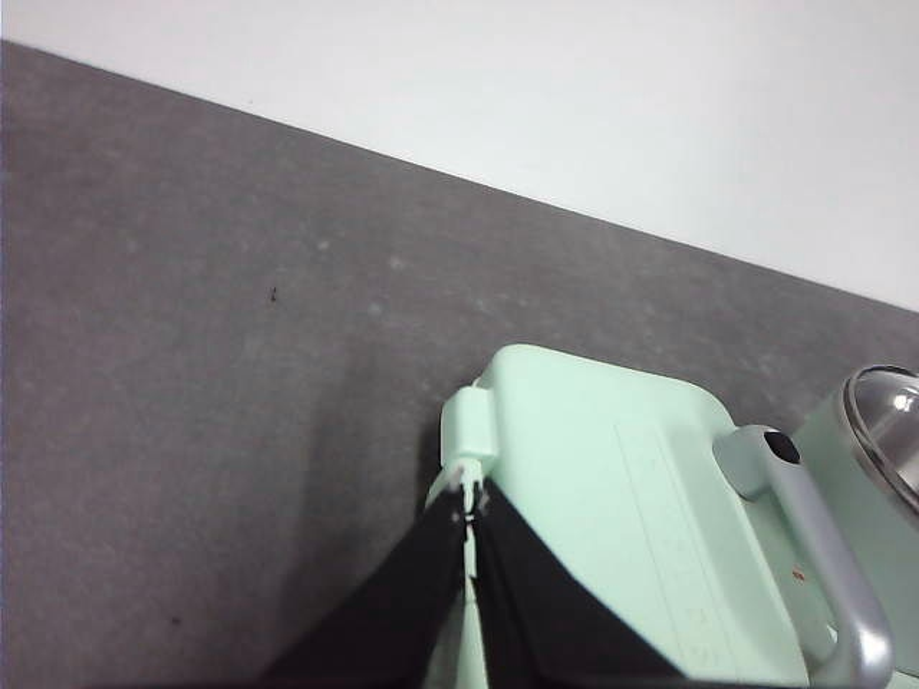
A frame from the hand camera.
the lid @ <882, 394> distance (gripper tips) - 38.2 cm.
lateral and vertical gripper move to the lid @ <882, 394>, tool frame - Right 25.9 cm / down 10.2 cm.
